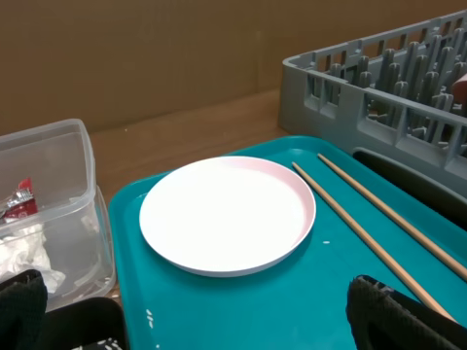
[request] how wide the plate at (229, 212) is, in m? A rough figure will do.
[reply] 0.18 m
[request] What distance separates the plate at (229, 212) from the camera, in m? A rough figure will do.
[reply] 0.35 m
